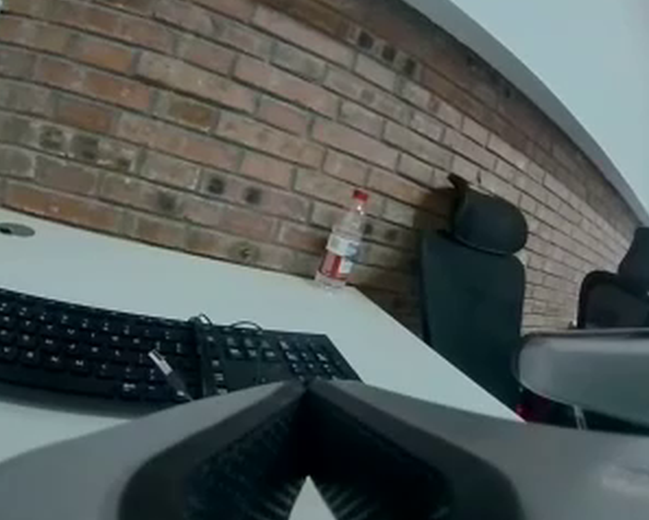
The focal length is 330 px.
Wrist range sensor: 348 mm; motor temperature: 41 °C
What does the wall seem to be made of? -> Reddish-brown brick
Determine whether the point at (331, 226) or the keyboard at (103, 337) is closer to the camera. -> the keyboard at (103, 337)
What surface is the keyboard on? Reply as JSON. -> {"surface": "desk", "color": "white"}
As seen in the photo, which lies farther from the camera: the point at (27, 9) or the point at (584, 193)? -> the point at (584, 193)
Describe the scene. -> A white desk stands against a brick wall, with a black keyboard and a cable with a metal plug on it. A clear plastic bottle with a red cap is near the far edge. Dark office chairs are to the right, and part of the gripper fills the bottom of the view.
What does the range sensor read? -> The wrist range sensor reads 348 mm.
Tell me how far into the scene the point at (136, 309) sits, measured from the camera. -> 381 mm
